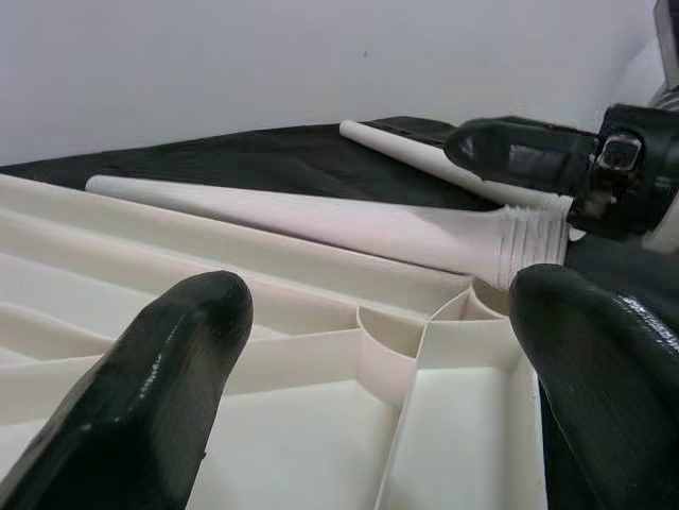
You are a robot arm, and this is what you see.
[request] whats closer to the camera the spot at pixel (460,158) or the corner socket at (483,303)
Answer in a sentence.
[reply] Of the spot at pixel (460,158) and the corner socket at (483,303), the shallower in depth is the spot at pixel (460,158).
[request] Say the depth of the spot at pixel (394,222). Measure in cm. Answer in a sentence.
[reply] In camera coordinates, the spot at pixel (394,222) has a depth of 27.0 centimeters.
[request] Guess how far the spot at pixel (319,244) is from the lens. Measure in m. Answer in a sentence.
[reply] The estimated depth of the spot at pixel (319,244) from the camera is 0.279 meters.
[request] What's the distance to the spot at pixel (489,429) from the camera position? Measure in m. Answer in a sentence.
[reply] Looking through the camera, the spot at pixel (489,429) is about 0.185 meters away.
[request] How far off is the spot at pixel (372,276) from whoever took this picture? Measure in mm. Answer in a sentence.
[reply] In camera coordinates, the spot at pixel (372,276) has a depth of 270 millimeters.
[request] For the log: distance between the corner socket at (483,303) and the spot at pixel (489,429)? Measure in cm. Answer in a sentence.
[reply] The vector from the corner socket at (483,303) to the spot at pixel (489,429) has a length of 7.8 centimeters.
